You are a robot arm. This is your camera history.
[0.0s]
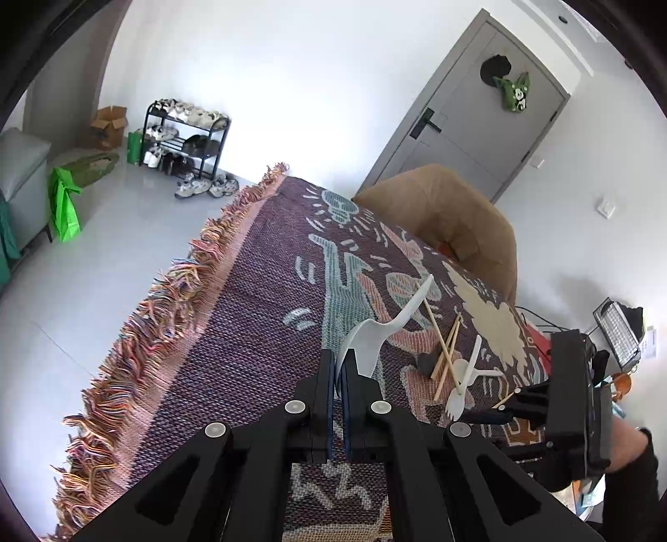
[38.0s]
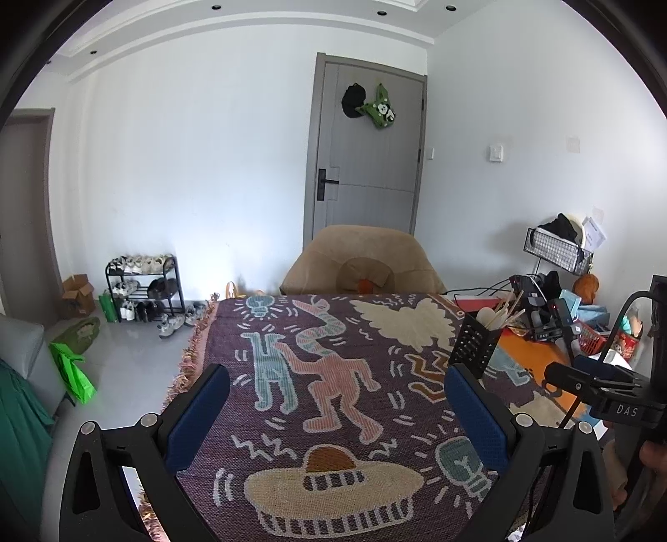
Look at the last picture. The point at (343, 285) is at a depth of 35.7 inches.
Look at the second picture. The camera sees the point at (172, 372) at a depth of 49.4 inches.
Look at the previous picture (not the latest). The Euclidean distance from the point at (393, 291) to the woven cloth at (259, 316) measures 7.6 inches.
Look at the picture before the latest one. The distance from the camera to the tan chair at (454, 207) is 26.0 inches.
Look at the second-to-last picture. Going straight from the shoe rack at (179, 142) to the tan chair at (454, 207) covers 69.1 inches.
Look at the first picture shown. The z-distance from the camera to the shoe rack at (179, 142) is 51.7 inches.
